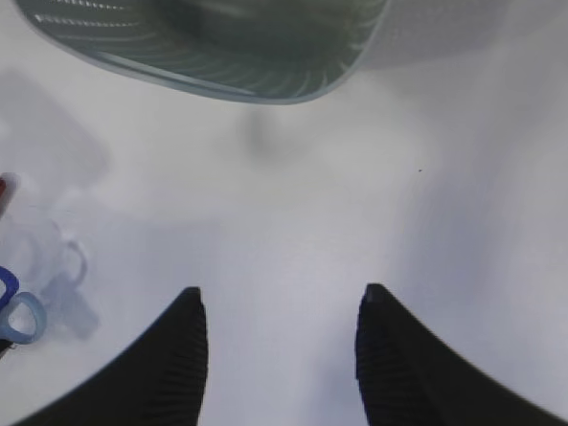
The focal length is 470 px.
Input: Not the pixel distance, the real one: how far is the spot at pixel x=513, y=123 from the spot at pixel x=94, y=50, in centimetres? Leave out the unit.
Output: 20.8
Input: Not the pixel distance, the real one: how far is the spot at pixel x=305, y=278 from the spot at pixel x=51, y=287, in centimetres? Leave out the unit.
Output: 17.1
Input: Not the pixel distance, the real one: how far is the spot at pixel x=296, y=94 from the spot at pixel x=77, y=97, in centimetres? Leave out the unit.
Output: 16.9
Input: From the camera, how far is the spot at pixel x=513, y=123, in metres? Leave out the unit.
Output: 0.249
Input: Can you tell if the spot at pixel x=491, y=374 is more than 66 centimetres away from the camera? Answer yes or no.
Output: no
